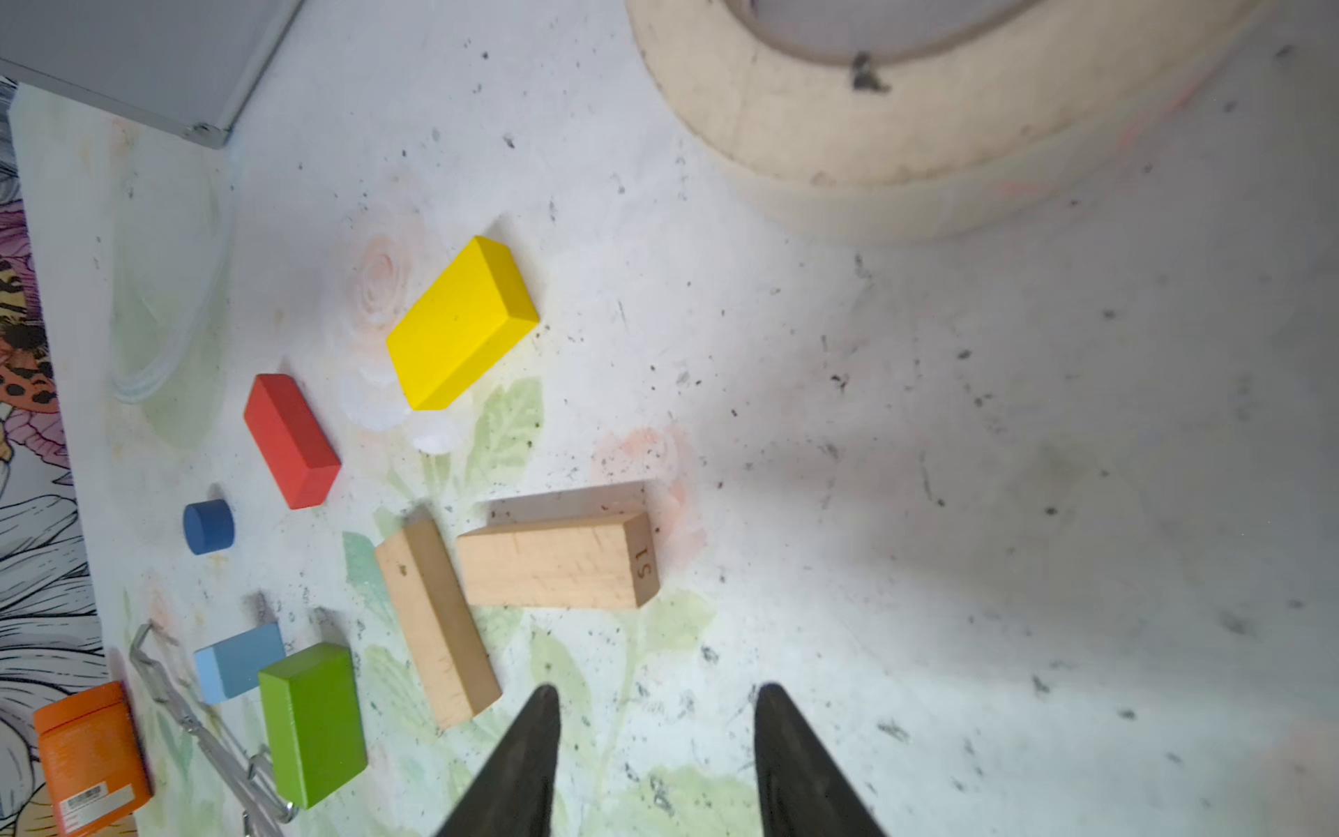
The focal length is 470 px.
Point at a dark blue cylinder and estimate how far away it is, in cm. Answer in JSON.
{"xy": [208, 525], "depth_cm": 28.5}
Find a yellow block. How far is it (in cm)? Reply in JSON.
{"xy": [464, 323], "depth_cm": 16.0}
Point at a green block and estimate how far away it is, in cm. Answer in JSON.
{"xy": [311, 724], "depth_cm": 22.5}
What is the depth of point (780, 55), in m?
0.085
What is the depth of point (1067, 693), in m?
0.103
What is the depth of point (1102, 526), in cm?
9.7
